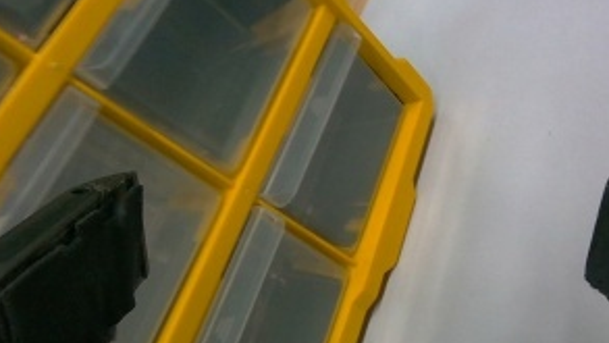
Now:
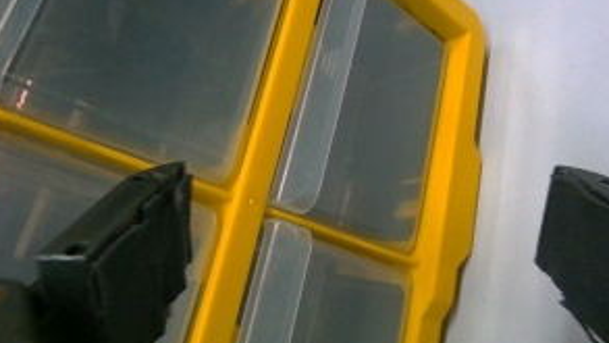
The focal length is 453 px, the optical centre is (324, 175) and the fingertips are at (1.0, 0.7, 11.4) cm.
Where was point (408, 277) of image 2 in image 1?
[347, 273]
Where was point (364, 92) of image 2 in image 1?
[338, 130]
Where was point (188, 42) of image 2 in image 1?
[214, 68]
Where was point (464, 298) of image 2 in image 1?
[386, 296]
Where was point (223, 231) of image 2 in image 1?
[223, 208]
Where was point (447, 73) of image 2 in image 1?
[401, 128]
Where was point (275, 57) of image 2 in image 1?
[280, 93]
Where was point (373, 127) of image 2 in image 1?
[339, 158]
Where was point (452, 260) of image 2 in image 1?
[381, 266]
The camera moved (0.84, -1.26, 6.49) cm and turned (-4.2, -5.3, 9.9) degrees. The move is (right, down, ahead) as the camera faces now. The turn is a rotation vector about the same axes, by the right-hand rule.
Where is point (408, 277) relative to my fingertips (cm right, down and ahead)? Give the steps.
Same point in image 1: (347, 273)
Lens distortion: small
Without the rotation = (347, 273) rotated by (4.2, 5.3, -9.9) degrees = (402, 231)
Parallax in y = 231 − 277 = -46 px
Pixels from centre = 231 − 175 = 56 px
Depth = (focal length × move down − pixels from centre × move ahead) / parallax = (453 × (-1.26) − 56 × 6.49) / (-46) = (-570.78 − 363.44) / (-46) = -934.22 / (-46) = 20.3 cm
Right of the camera = (x − centre x) × depth / focal length = (408 − 324) × 20.3 / 453 = 3.8 cm
Down from the camera = (y − centre y) × depth / focal length = (277 − 175) × 20.3 / 453 = 4.6 cm
From the fingertips = (right, down, depth) − fingertips = (3.8, 4.6, 20.3) − (1.0, 0.7, 11.4) = (2.8, 3.9, 8.9) cm
Between the fingers? no
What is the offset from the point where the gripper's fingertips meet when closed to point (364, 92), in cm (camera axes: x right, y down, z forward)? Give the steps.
Same point in image 1: (338, 130)
Lens distortion: small
Without the rotation = (338, 130) rotated by (4.2, 5.3, -9.9) degrees = (369, 90)
Parallax in x = 369 − 364 = 5 px, too small to triangulate
Depth by eye ≈ 19.3 cm
Right of the camera = (x − centre x) × depth / focal length = (364 − 324) × 19.3 / 453 = 1.7 cm
Down from the camera = (y − centre y) × depth / focal length = (92 − 175) × 19.3 / 453 = -3.5 cm
From the fingertips = (right, down, depth) − fingertips = (1.7, -3.5, 19.3) − (1.0, 0.7, 11.4) = (0.7, -4.2, 7.9) cm
Between the fingers? no
